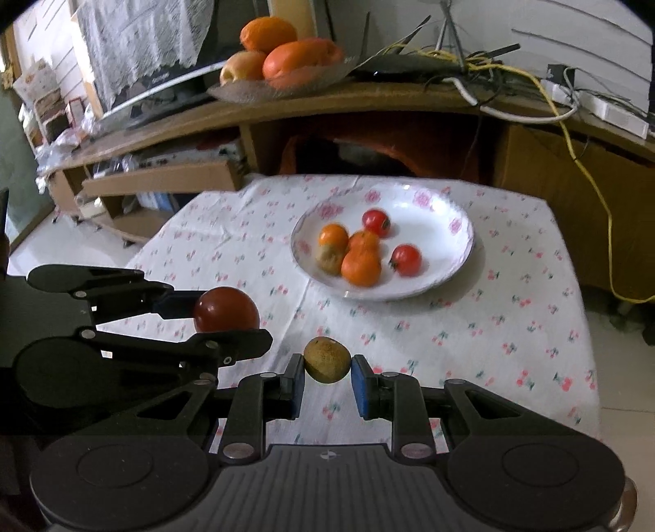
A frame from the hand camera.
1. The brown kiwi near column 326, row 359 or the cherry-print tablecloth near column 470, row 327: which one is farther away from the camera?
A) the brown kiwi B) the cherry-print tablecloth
B)
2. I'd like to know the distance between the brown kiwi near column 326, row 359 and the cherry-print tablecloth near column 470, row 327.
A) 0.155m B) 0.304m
A)
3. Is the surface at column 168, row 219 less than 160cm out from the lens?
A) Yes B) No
A)
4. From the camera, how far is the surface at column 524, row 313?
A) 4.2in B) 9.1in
B)
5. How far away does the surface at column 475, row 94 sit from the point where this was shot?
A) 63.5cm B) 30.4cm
B)
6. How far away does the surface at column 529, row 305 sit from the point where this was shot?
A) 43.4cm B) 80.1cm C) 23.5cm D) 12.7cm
C)
